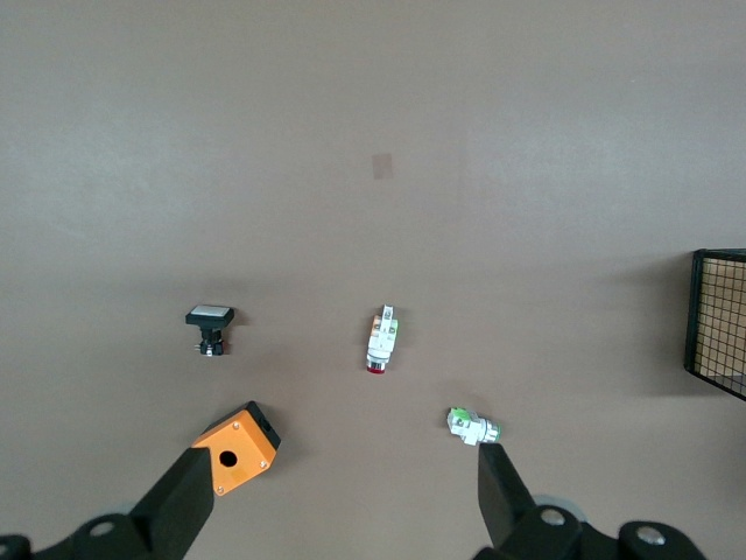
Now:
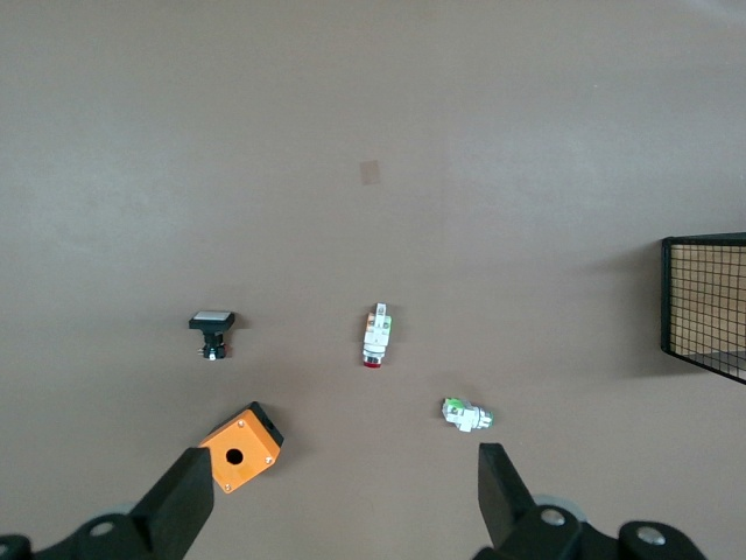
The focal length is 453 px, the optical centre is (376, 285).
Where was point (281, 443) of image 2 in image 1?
[278, 446]
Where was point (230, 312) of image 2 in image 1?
[229, 307]
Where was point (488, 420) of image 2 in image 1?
[495, 433]
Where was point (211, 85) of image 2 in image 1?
[217, 65]
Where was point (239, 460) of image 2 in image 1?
[233, 462]
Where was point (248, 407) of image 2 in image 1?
[245, 407]
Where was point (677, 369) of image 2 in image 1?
[700, 390]
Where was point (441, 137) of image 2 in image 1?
[461, 130]
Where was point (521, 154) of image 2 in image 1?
[547, 153]
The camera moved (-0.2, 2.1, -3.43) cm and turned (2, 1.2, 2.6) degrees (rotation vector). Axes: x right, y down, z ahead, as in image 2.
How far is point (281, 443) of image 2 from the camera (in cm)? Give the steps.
Match in image 1: (278, 446)
Lens distortion: small
With the camera's turn undone = (278, 446) rotated by (-2, -1.2, -2.6) degrees = (275, 469)
Parallax in y = 469 - 443 = 26 px
Pixels from centre = 469 - 285 = 184 px
Depth = (focal length × move down - pixels from centre × move ahead) / parallax = (453 × 2.1 - 184 × (-3.43)) / 26 = (951.3 - (-631.12)) / 26 = 1582.42 / 26 = 60.9 cm
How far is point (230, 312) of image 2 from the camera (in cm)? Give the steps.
Match in image 1: (229, 307)
Lens distortion: small
With the camera's turn undone = (229, 307) rotated by (-2, -1.2, -2.6) degrees = (220, 330)
Parallax in y = 330 - 312 = 18 px
Pixels from centre = 330 - 285 = 45 px
Depth = (focal length × move down - pixels from centre × move ahead) / parallax = (453 × 2.1 - 45 × (-3.43)) / 18 = (951.3 - (-154.35)) / 18 = 1105.65 / 18 = 61.4 cm
